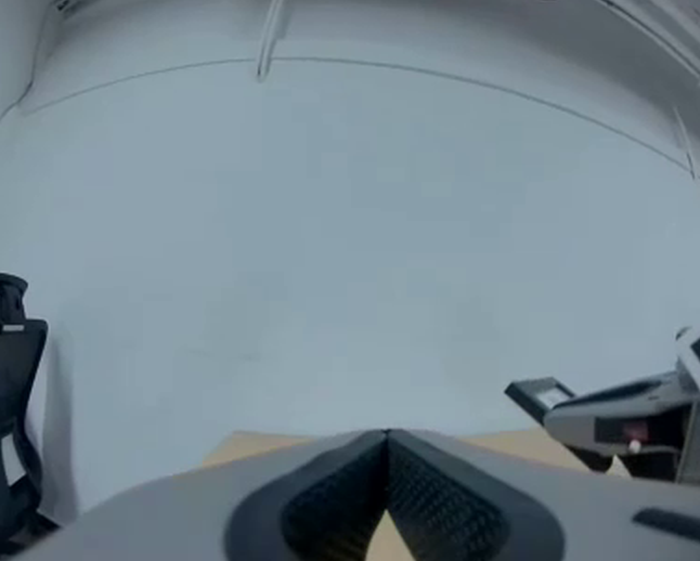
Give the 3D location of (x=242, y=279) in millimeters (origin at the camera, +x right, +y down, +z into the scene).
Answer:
(-314, -4, 799)

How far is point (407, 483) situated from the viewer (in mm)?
85

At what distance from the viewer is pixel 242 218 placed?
0.83m

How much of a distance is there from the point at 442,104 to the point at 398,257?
613 mm

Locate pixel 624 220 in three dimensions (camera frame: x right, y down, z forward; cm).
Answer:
(114.4, -27.8, 85.0)

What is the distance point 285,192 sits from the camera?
2.753 feet

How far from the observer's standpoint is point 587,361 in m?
0.76

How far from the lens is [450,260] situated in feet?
2.67

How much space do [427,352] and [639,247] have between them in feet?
3.50

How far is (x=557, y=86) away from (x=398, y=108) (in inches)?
32.86

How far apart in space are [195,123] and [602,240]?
156.9 cm

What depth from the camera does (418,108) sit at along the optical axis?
894 mm

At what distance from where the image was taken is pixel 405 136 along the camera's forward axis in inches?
34.42

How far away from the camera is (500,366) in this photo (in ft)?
2.51

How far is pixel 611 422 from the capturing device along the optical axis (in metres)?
0.12

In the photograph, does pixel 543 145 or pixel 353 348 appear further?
pixel 543 145

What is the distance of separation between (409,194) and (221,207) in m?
0.58

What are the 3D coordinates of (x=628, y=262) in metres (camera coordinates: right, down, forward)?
(1.123, -0.091, 0.821)

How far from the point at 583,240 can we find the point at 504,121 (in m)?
0.55

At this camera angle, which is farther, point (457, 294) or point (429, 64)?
point (429, 64)
